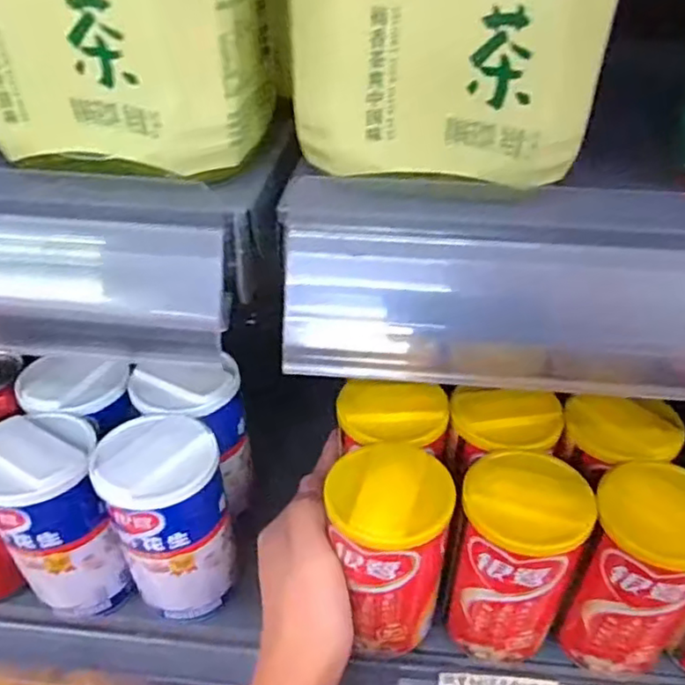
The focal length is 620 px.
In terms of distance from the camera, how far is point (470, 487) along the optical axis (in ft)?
1.005

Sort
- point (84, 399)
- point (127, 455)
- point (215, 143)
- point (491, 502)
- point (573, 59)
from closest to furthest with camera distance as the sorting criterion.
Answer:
point (573, 59), point (215, 143), point (491, 502), point (127, 455), point (84, 399)

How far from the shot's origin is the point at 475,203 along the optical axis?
8.00 inches

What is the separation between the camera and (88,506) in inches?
13.35

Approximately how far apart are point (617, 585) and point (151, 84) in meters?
0.297

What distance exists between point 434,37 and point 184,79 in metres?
0.072

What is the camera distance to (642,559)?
0.280 metres

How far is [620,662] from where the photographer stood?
327 mm

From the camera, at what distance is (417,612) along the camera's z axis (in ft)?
1.115

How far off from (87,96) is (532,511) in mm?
246

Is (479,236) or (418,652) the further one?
(418,652)

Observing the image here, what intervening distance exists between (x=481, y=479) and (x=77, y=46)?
24.1 cm

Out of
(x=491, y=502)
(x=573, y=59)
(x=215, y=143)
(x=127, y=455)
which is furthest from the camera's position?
(x=127, y=455)

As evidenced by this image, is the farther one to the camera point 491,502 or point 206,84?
point 491,502

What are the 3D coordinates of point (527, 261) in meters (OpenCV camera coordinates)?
(0.057, -0.024, 0.195)

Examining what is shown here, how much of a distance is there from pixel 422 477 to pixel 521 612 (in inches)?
3.63

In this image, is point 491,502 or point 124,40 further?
point 491,502

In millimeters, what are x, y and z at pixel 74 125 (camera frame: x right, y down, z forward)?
(-81, -64, 202)

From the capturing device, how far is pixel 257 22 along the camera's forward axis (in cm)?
21.4

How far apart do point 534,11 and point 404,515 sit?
0.209 meters

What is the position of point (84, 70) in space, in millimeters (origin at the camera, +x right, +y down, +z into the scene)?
(-74, -76, 193)

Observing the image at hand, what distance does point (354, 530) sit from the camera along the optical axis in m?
0.289

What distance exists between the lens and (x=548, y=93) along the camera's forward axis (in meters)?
0.181
